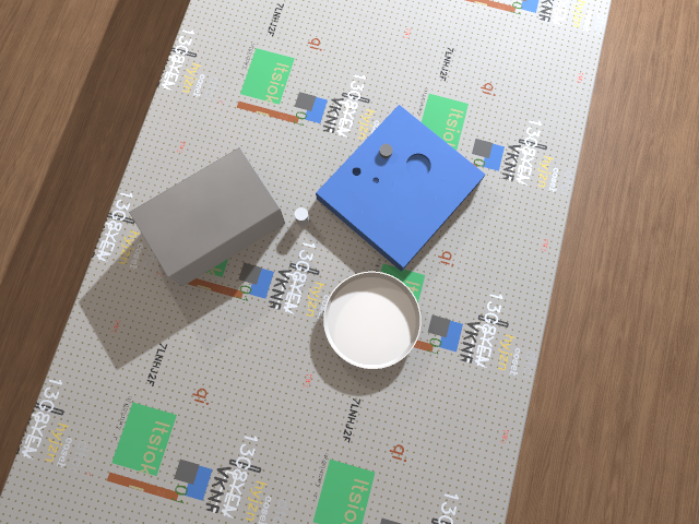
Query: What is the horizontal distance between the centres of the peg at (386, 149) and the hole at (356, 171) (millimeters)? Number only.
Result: 44
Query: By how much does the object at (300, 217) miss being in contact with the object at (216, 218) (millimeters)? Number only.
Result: 14
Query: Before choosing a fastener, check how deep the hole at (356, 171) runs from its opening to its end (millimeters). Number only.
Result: 17
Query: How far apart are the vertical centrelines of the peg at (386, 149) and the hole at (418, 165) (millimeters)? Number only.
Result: 44
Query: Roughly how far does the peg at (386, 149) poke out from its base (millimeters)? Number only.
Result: 8
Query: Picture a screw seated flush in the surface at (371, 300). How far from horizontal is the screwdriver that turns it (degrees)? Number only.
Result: 90
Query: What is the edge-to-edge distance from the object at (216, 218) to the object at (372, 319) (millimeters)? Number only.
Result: 103
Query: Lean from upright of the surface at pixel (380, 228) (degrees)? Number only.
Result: 90
